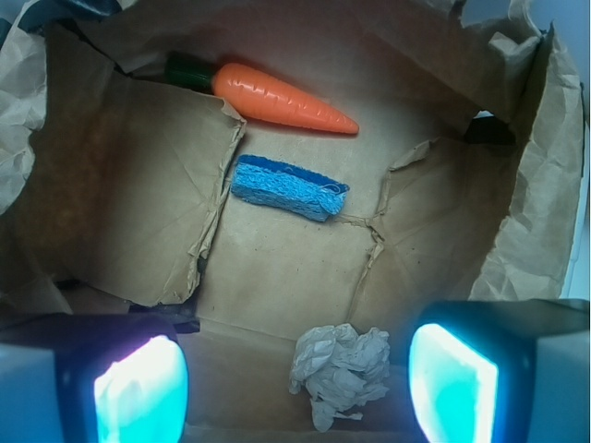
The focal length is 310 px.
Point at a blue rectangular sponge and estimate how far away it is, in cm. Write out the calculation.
Position in the image: (289, 186)
Edges: (234, 173), (343, 203)
Apparent size = sqrt((343 - 234)**2 + (203 - 173)**2) = 113 px
Physical size ~ 6.6 cm
Depth = focal length * physical size / apparent size = 310 * 6.6 / 113 = 18.1 cm
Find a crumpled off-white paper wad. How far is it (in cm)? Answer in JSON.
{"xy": [342, 373], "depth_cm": 14.6}
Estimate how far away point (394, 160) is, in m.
0.20
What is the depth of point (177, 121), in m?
0.20
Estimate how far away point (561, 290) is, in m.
0.08
